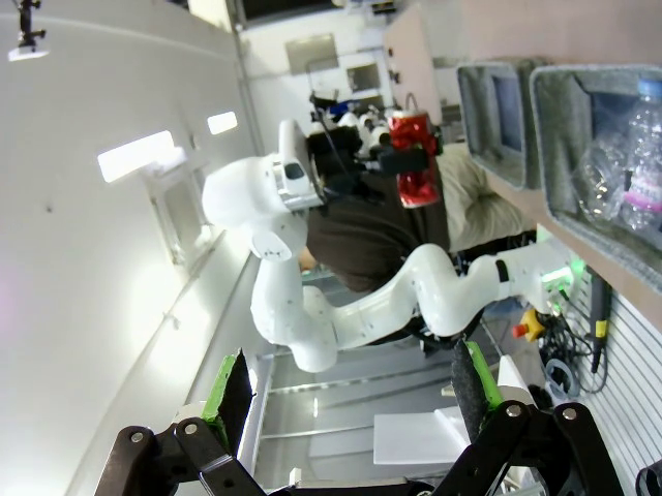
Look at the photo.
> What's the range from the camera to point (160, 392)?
205.5 centimeters.
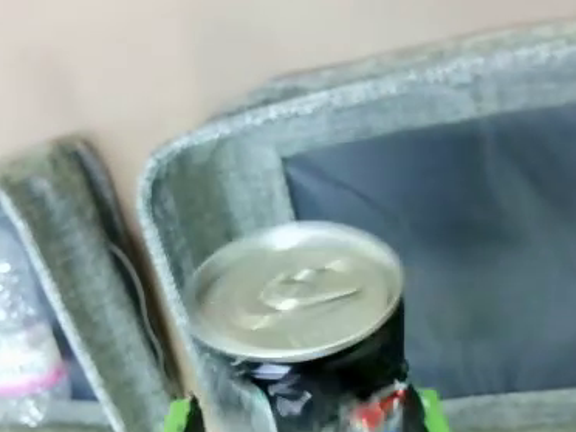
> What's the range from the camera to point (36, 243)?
27.3 centimeters.
